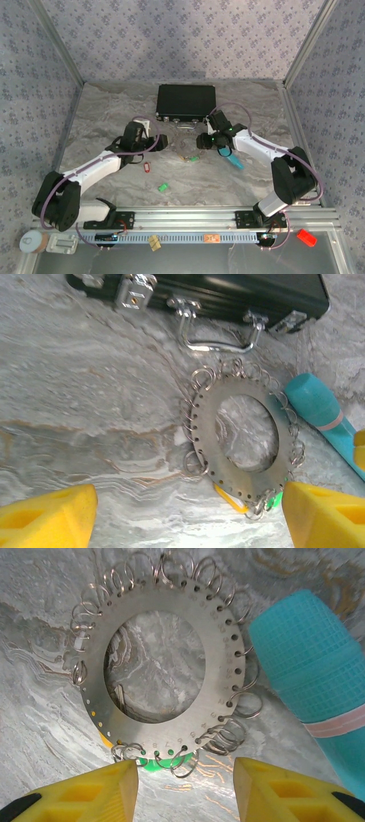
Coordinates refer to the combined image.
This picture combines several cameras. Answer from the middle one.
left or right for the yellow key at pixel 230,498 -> It's right for the yellow key at pixel 230,498.
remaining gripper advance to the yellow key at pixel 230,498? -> Approx. 3.6 in.
